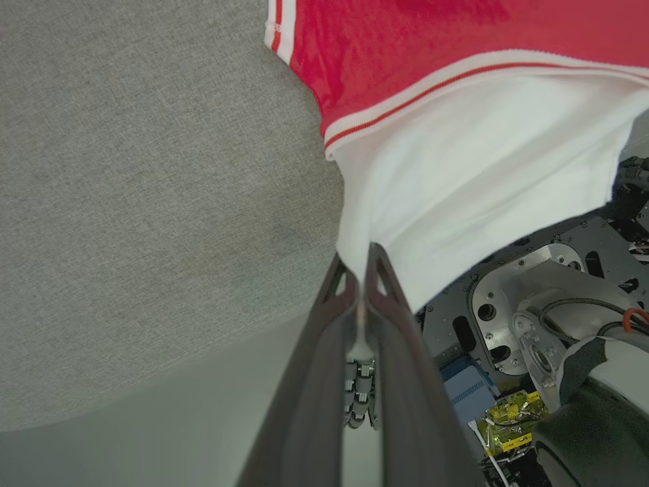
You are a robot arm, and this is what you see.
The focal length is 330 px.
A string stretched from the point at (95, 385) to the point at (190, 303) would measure 10 centimetres.
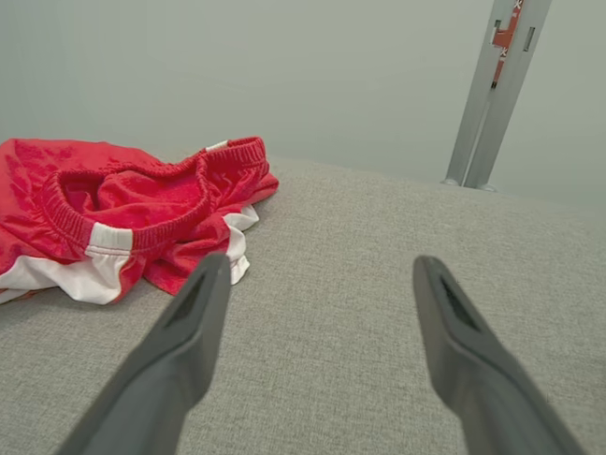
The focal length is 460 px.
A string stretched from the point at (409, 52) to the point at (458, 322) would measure 73 centimetres.
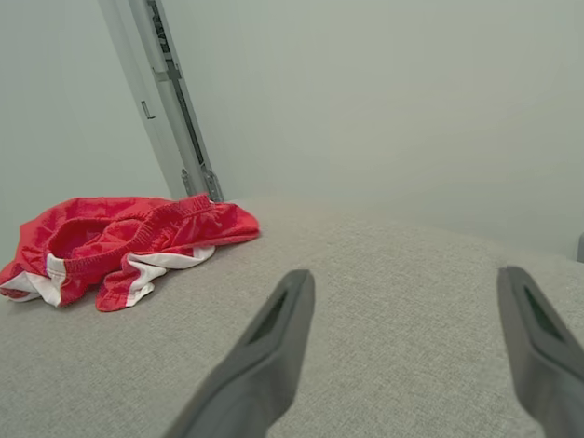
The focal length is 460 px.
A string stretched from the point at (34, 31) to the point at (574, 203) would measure 93 centimetres.
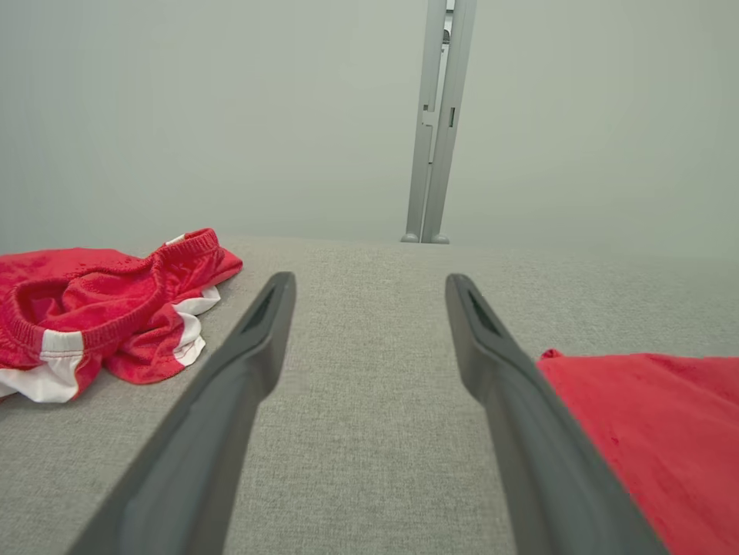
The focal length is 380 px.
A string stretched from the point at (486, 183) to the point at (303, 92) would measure 41 centimetres.
